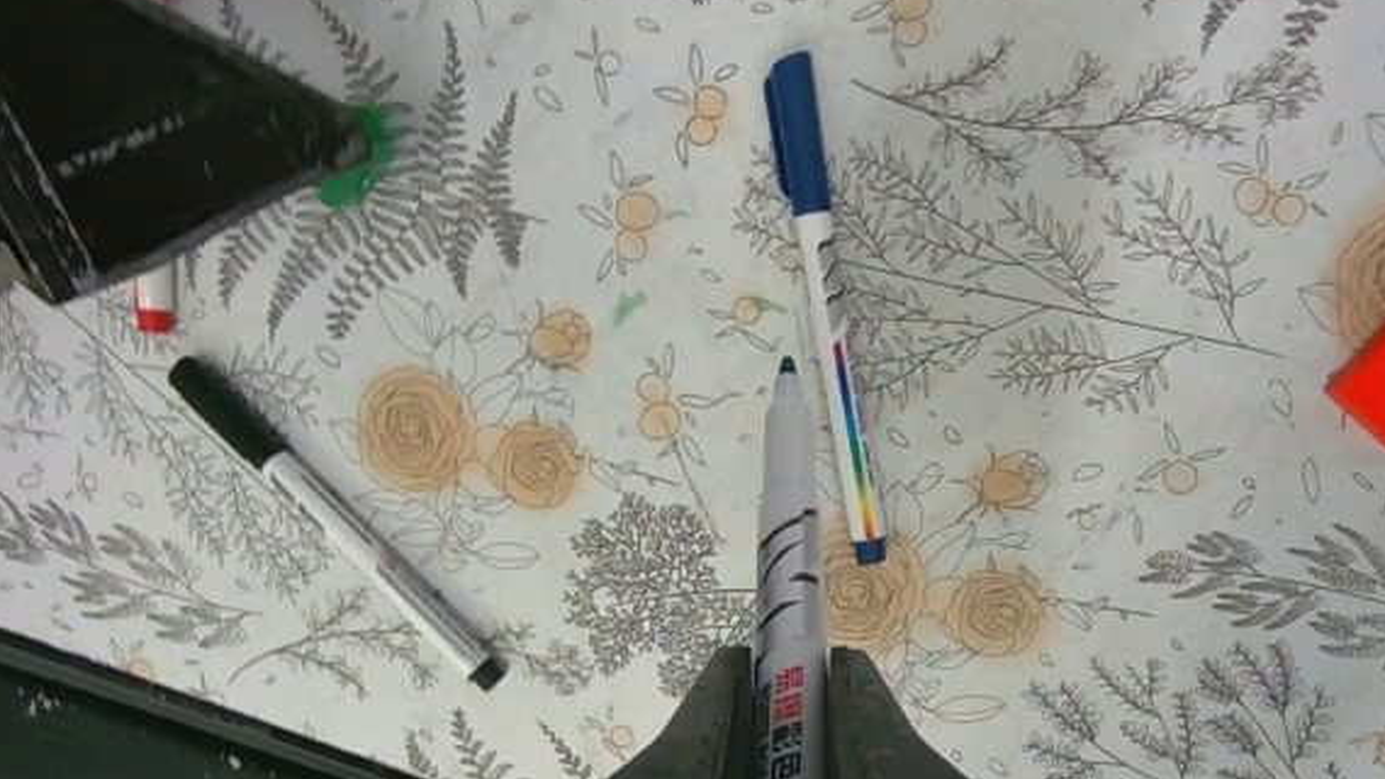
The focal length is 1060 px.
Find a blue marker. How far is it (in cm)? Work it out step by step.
Pixel: (792, 86)
Edge pixels: (785, 59), (865, 564)
Size in the image = sqrt((865 - 785)^2 + (564 - 59)^2) = 511 px
Physical size: about 14.0 cm
Distance from the camera = focal length * physical size / size in the image = 1060 * 14.0 / 511 = 29.0 cm
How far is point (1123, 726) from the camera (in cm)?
31.3
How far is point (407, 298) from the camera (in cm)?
32.2
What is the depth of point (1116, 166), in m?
0.284
